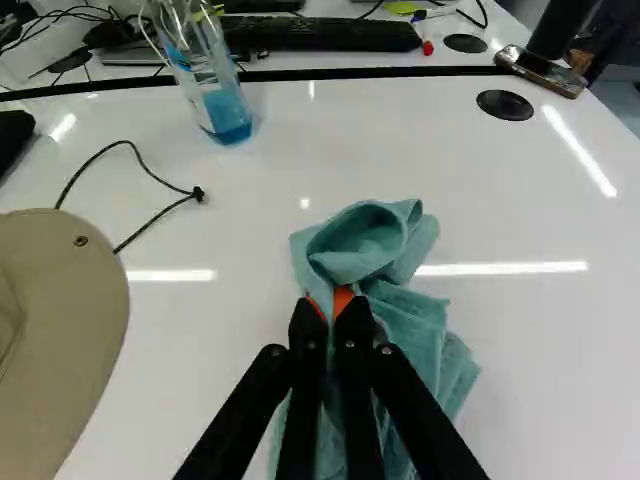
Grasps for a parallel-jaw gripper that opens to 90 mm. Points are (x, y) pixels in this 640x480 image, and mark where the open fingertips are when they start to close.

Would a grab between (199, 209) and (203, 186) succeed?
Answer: Yes

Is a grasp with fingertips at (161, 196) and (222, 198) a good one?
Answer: No

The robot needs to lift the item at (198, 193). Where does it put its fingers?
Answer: [[188, 216], [211, 181]]

